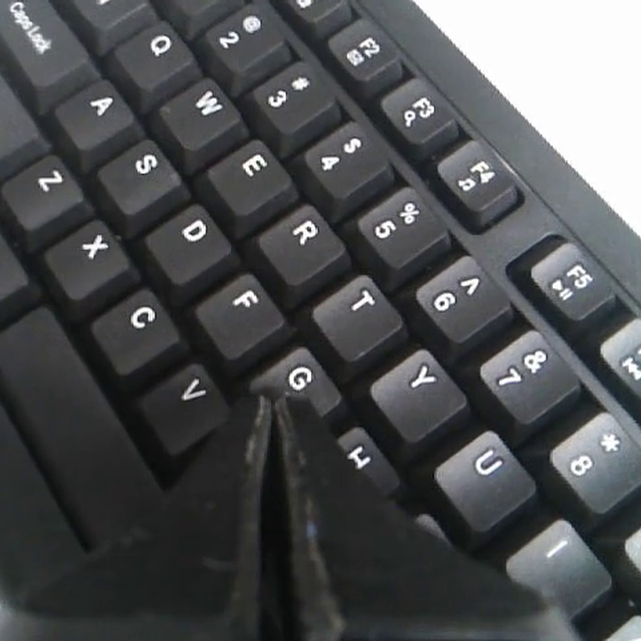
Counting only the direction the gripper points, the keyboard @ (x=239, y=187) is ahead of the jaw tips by 4cm.
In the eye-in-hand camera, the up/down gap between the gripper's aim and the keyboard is 5cm up.
